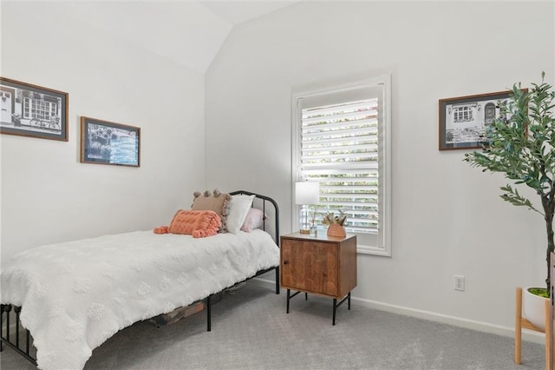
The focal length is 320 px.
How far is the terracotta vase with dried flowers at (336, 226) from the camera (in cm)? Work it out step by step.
Opposite edges: (339, 210), (339, 239)
Actual span ~ 25.9 cm
Apparent span = 239 - 210 = 29 px
Distance from the camera = focal length * actual span / apparent span = 320 * 25.9 / 29 = 285.8 cm
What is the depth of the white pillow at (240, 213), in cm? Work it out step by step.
Opposite edges: (243, 194), (235, 233)
Actual span ~ 39.7 cm
Apparent span = sqrt((243 - 235)**2 + (233 - 194)**2) = 40 px
Distance from the camera = focal length * actual span / apparent span = 320 * 39.7 / 40 = 317.6 cm
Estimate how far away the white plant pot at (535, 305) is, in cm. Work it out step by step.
Opposite edges: (536, 287), (535, 326)
Actual span ~ 24.2 cm
Apparent span = sqrt((536 - 535)**2 + (326 - 287)**2) = 39 px
Distance from the camera = focal length * actual span / apparent span = 320 * 24.2 / 39 = 198.6 cm
